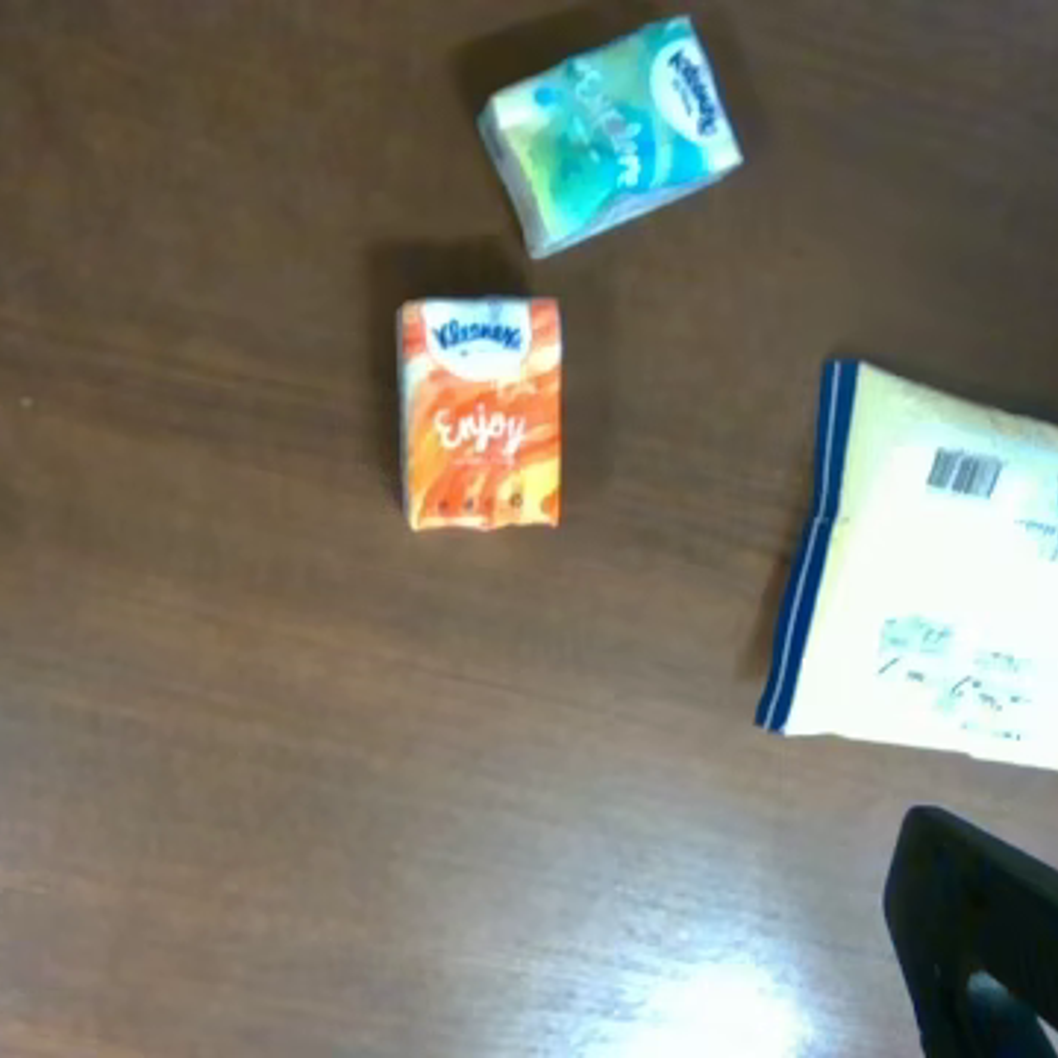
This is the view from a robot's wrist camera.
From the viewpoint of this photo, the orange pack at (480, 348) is 307 mm away.
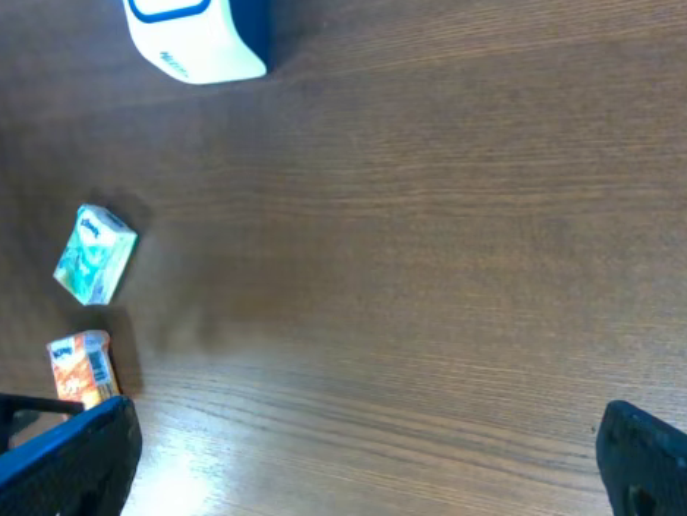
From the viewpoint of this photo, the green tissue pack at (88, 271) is 407 mm away.
